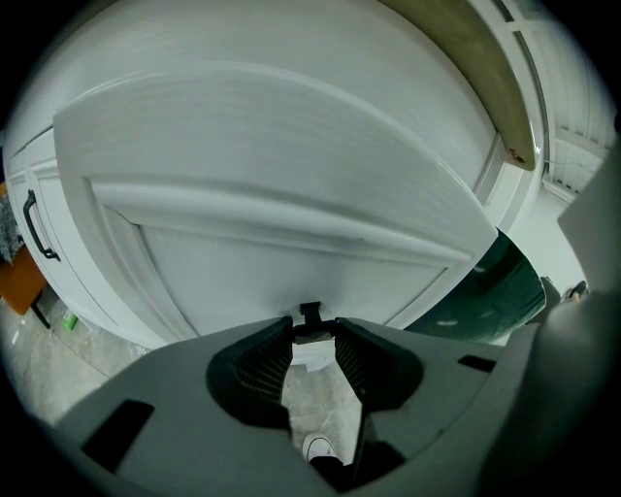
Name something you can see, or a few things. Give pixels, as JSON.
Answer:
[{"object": "dark green tub", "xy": [500, 291]}, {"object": "small black handle", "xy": [309, 313]}]

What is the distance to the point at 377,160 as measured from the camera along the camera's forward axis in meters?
0.056

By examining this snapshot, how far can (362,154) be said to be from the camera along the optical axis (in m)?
0.053
